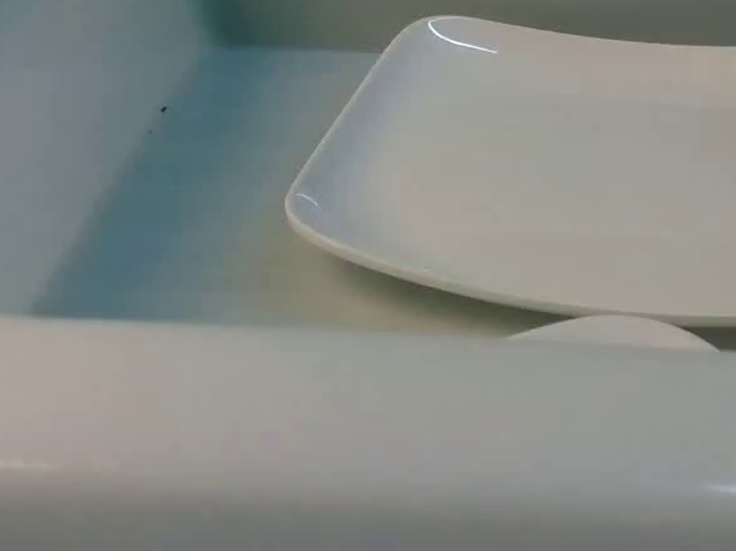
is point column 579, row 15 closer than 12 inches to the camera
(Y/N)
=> N
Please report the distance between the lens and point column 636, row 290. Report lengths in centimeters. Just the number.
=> 37.6
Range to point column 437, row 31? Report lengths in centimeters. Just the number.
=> 55.4
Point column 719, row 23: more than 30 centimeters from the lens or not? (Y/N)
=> Y
